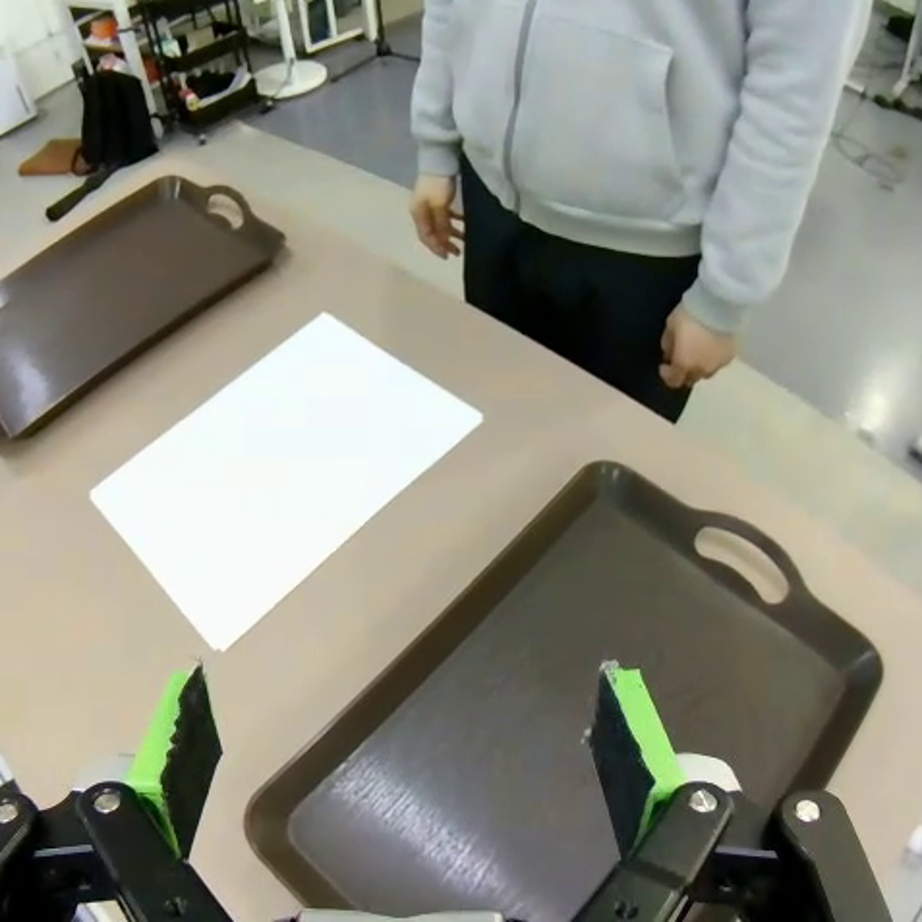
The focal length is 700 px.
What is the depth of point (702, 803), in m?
0.087
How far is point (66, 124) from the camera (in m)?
3.081
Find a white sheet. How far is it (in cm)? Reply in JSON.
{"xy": [232, 507], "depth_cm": 57.6}
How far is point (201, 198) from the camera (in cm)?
82.6
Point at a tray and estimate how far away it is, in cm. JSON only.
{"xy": [447, 795], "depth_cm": 42.5}
